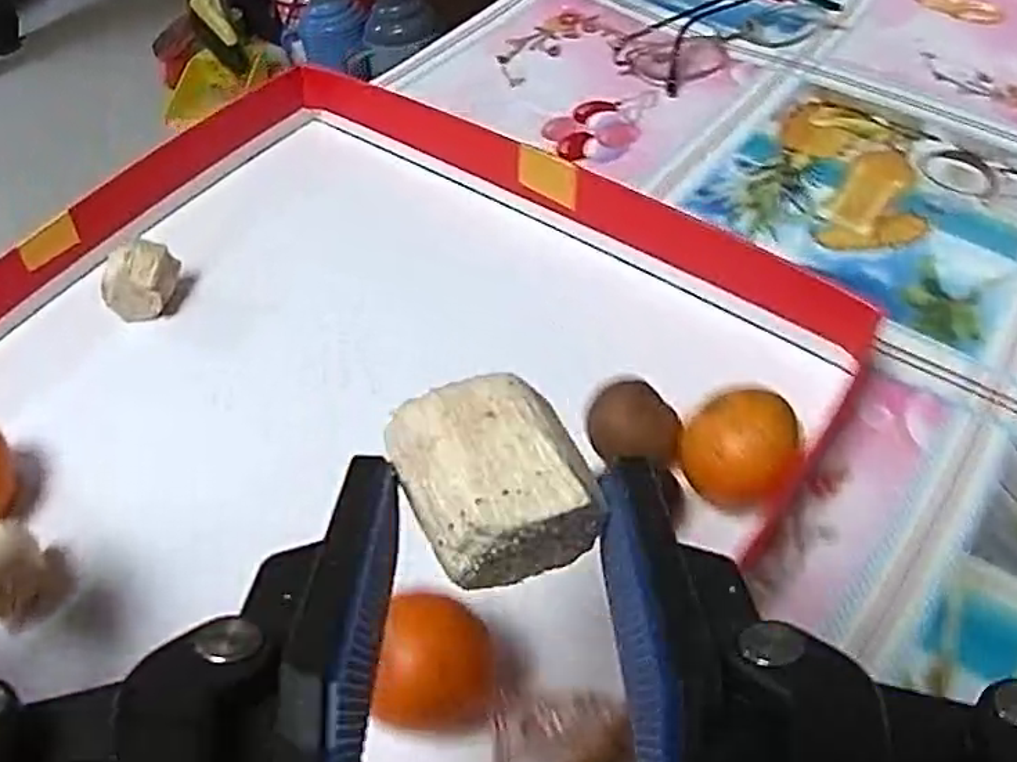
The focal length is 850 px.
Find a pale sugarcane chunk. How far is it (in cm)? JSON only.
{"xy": [498, 484], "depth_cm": 10.8}
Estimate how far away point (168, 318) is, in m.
0.281
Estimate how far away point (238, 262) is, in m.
0.299
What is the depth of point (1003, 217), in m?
0.278
